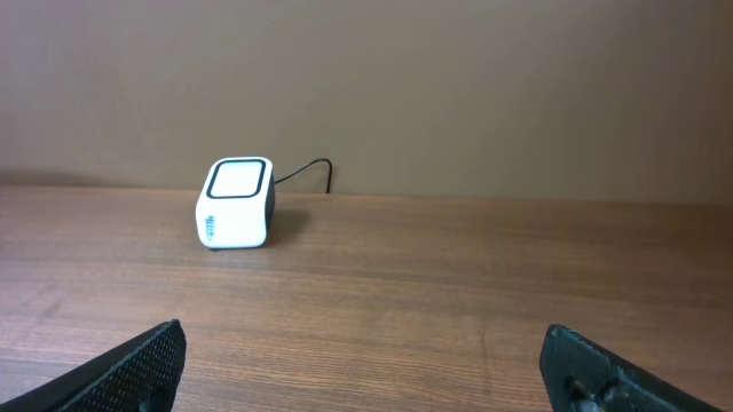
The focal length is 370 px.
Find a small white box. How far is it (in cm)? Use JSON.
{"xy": [235, 205], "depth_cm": 47.2}
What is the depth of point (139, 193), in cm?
66.7
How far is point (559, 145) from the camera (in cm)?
56.9
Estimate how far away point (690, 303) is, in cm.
37.6
